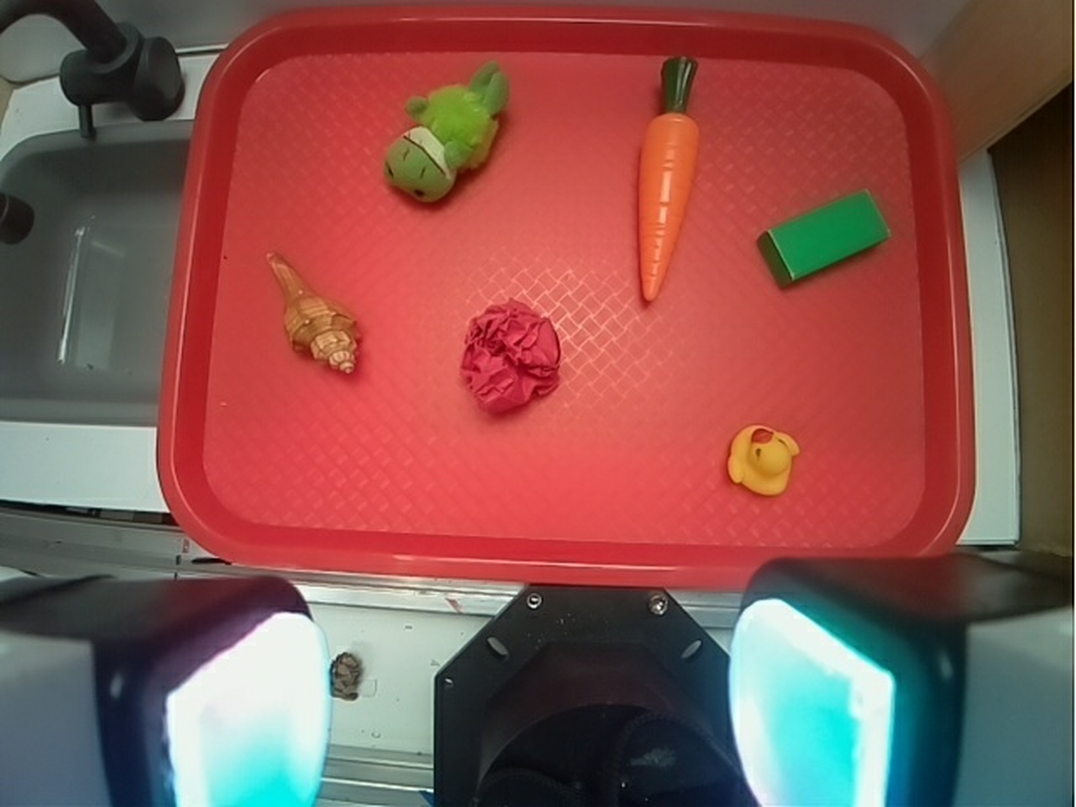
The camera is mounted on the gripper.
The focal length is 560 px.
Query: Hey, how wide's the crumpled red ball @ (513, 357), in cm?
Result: Around 4.5 centimetres, I'd say.
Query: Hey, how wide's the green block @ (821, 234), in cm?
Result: 2.9 centimetres, roughly.
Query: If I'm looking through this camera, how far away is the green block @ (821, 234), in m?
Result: It's roughly 0.263 metres from the lens.
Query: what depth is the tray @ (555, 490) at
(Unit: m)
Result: The camera is 0.265 metres from the tray @ (555, 490).
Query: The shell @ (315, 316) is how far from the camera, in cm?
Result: I'd estimate 26.3 centimetres.
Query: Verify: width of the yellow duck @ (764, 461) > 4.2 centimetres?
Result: No
